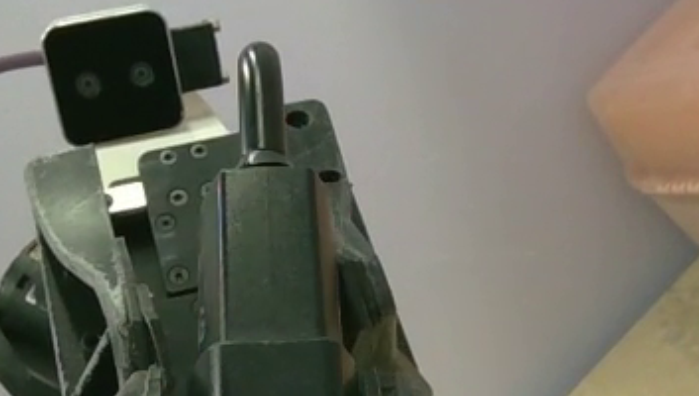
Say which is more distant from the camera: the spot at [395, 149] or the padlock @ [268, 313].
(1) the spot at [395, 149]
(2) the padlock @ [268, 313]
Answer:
1
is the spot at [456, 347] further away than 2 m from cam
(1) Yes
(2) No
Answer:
2
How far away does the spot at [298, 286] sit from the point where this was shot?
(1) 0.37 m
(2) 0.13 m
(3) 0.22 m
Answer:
2
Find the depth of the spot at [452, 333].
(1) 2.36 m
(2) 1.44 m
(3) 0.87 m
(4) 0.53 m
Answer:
3
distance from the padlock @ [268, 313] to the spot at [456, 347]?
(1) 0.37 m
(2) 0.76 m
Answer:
2
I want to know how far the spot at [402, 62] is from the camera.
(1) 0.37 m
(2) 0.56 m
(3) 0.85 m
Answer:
3
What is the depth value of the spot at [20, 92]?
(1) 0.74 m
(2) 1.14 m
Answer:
1
